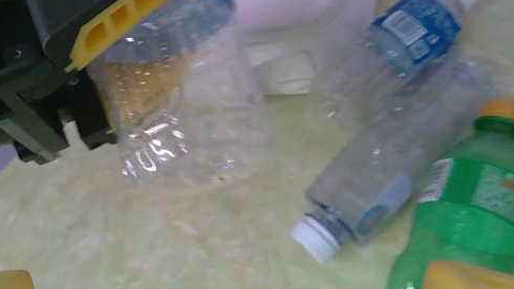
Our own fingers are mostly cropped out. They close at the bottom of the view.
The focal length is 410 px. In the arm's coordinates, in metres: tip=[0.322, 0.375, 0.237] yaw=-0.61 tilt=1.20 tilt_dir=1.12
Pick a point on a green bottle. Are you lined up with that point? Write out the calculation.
Green bottle: at (471, 220)
Going straight down, the gripper lands: below the picture
Error right in the picture ≈ 0.081 m
Error up in the picture ≈ 0.075 m
Picture right, in the arm's axes = (cos(yaw), sin(yaw)) = (cos(-0.61), sin(-0.61)) = (0.820, -0.573)
Picture up, in the arm's axes = (-sin(yaw), cos(yaw)) = (0.573, 0.820)
Move = error right · picture right + error up · picture up = 0.081 · (0.820, -0.573) + 0.075 · (0.573, 0.820) = (0.109, 0.015) m
Target = tip + move = (0.322, 0.375) + (0.109, 0.015) = (0.431, 0.390) m
Length of the move = √(0.109² + 0.015²) = 0.110 m
Lined up (within 0.02 m)? 0.110 ≥ 0.02, so no
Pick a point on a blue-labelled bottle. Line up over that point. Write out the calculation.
Blue-labelled bottle: at (413, 41)
Going straight down, the gripper lands: below the picture
Error right in the picture ≈ 0.097 m
Error up in the picture ≈ 0.225 m
Picture right, in the arm's axes = (cos(yaw), sin(yaw)) = (cos(-0.61), sin(-0.61)) = (0.820, -0.573)
Picture up, in the arm's axes = (-sin(yaw), cos(yaw)) = (0.573, 0.820)
Move = error right · picture right + error up · picture up = 0.097 · (0.820, -0.573) + 0.225 · (0.573, 0.820) = (0.208, 0.129) m
Target = tip + move = (0.322, 0.375) + (0.208, 0.129) = (0.530, 0.504) m
Length of the move = √(0.208² + 0.129²) = 0.245 m
Already lined up (within 0.02 m)? 0.245 ≥ 0.02, so no
